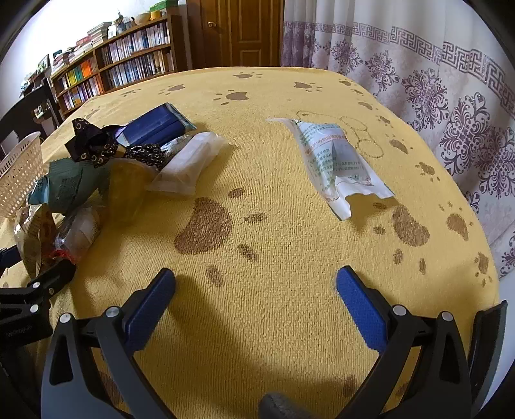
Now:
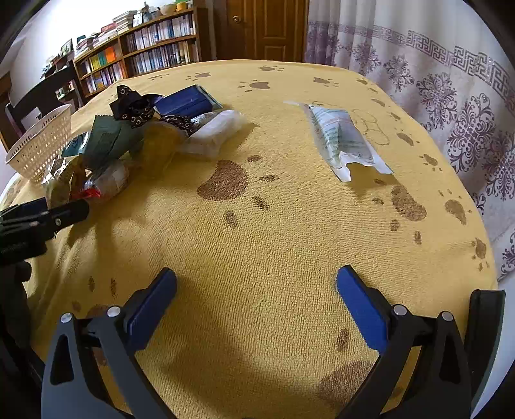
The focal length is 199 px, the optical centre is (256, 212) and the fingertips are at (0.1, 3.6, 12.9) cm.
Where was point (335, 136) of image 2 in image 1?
[329, 159]
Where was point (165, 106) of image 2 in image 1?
[132, 132]
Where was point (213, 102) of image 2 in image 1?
[186, 123]
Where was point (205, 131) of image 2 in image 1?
[178, 164]
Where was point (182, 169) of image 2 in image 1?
[156, 211]
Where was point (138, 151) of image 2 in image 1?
[107, 189]
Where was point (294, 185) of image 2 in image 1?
[285, 225]
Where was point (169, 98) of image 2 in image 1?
[136, 122]
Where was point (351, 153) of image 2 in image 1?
[347, 177]
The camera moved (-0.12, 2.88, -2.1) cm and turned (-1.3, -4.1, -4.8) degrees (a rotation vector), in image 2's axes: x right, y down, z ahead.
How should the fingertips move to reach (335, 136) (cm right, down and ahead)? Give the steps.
Same point in image 1: (329, 159)
Lens distortion: too large to triangulate
Depth by eye ≈ 15.5 cm
Right of the camera ≈ 6.9 cm
Down from the camera ≈ -6.7 cm
Offset = (right, down, depth) - fingertips = (6.9, -6.7, 15.5) - (0.1, 3.6, 12.9) = (6.8, -10.3, 2.6) cm
Would the fingertips close on that exact spot? no
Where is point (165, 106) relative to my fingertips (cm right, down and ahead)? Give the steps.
Same point in image 1: (132, 132)
Lens distortion: too large to triangulate
Depth by eye ≈ 19.8 cm
Right of the camera ≈ -11.0 cm
Down from the camera ≈ -12.9 cm
Offset = (right, down, depth) - fingertips = (-11.0, -12.9, 19.8) - (0.1, 3.6, 12.9) = (-11.1, -16.5, 6.9) cm
Would the fingertips close on that exact spot? no
